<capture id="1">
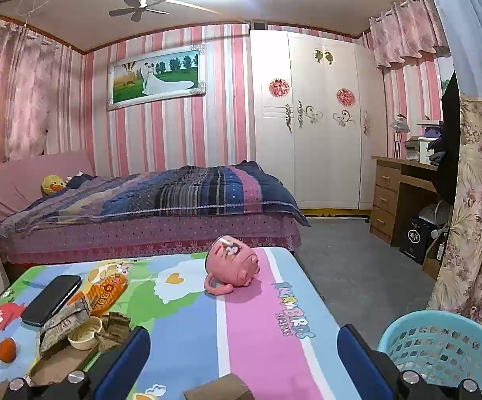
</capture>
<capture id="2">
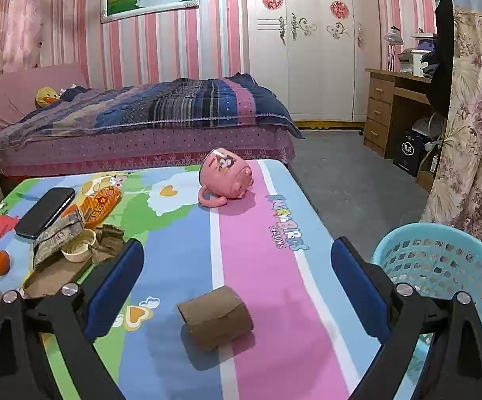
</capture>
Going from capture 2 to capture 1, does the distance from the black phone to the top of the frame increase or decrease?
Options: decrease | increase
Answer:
increase
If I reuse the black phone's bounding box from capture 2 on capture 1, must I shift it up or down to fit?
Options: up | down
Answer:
down
